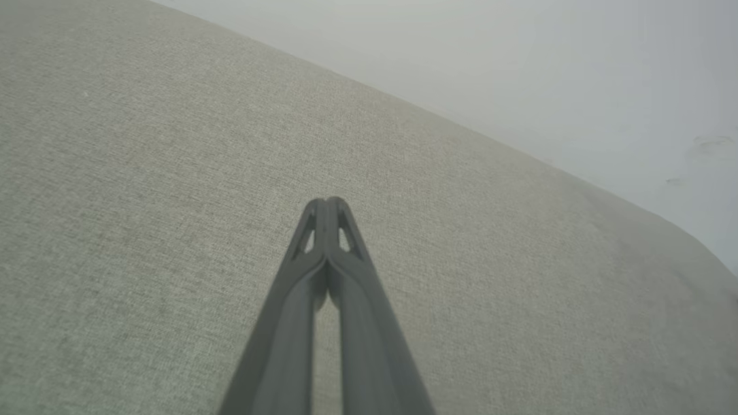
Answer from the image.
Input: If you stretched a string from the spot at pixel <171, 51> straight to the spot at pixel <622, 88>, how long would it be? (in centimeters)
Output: 75.9
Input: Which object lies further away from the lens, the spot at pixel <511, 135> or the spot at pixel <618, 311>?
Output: spot at pixel <511, 135>
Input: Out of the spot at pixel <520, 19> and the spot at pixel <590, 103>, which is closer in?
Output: spot at pixel <520, 19>
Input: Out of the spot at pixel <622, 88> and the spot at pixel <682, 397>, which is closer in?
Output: spot at pixel <682, 397>
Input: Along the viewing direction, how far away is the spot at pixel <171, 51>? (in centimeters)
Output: 30.4
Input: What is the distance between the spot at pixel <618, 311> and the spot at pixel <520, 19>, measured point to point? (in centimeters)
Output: 49.3
